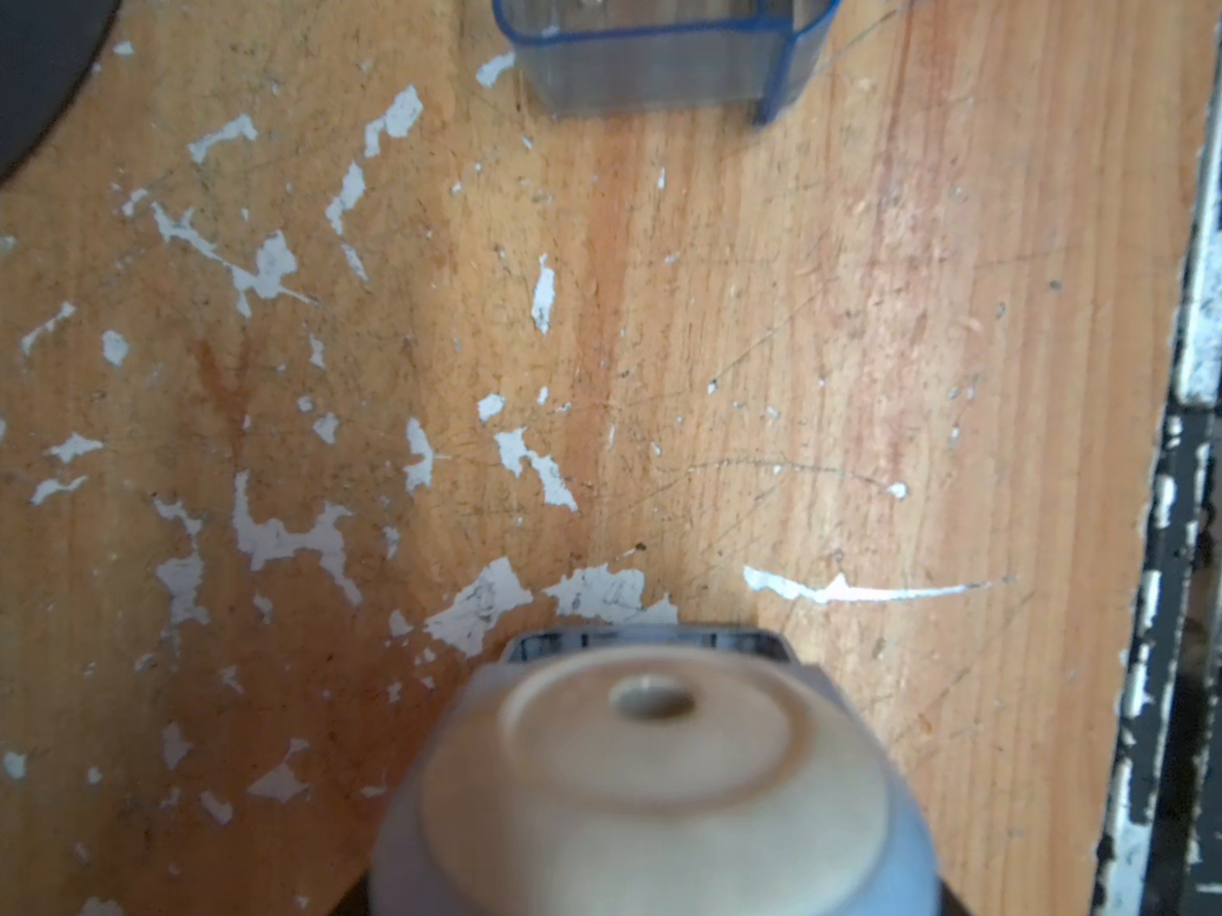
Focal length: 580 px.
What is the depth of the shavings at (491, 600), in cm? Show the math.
Real size: about 2.1 cm
Endpoints: (445, 643), (517, 577)
Size in pixels = sqrt((517 - 445)^2 + (643 - 577)^2) = 98 px
Depth = focal length * real size / size in pixels = 580 * 2.1 / 98 = 12.4 cm
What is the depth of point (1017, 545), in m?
0.130
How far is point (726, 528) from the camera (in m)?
0.127
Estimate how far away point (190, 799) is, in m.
0.128
